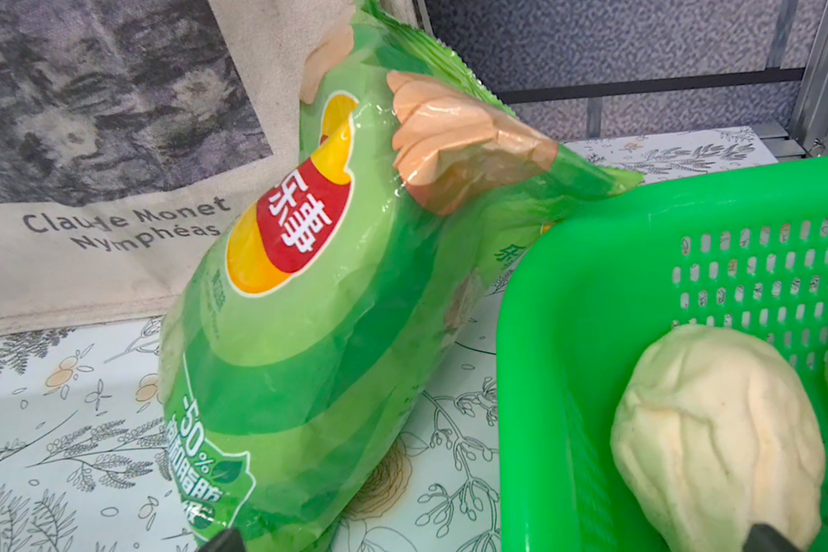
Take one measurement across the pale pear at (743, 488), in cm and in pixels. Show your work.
Actual span ≈ 5.3 cm
Edges: (660, 532), (822, 448)
Span in pixels = √((822 − 660)² + (532 − 448)²) = 182 px
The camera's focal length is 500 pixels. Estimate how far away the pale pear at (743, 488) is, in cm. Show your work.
Distance = focal length × actual span / span in pixels = 500 × 5.3 / 182 = 14.6 cm
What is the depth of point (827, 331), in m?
0.20
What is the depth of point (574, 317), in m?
0.17
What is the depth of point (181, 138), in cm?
25.3
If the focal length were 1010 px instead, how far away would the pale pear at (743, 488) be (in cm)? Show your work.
Distance = focal length × actual span / span in pixels = 1010 × 5.3 / 182 = 29.4 cm
